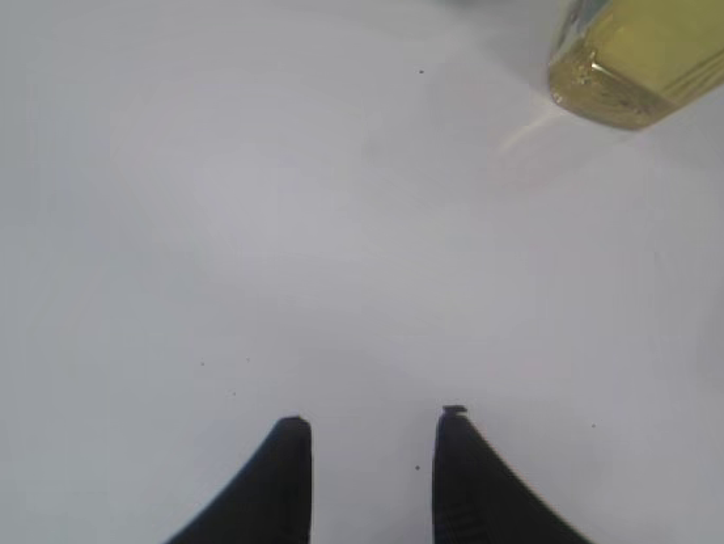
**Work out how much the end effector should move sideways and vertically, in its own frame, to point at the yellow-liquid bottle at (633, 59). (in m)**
Move the gripper 0.104 m to the right and 0.067 m up.

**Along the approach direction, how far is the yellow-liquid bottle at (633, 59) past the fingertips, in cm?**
Around 17.3 cm to go.

